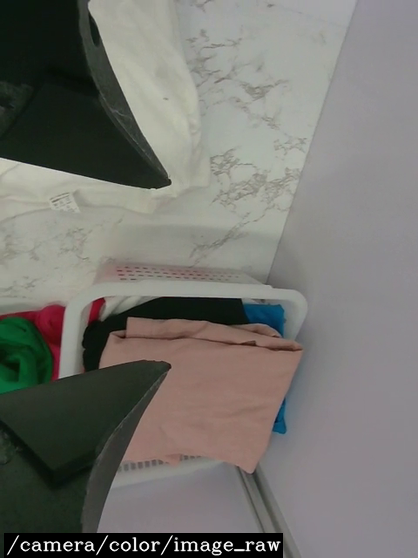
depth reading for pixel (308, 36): 33cm.
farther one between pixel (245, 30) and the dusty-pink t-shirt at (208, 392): The dusty-pink t-shirt at (208, 392).
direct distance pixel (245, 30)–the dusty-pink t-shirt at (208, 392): 38cm.
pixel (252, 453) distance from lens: 46cm.
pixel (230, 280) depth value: 41cm.
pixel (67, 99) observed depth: 7cm.
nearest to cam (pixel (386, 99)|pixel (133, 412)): Pixel (133, 412).
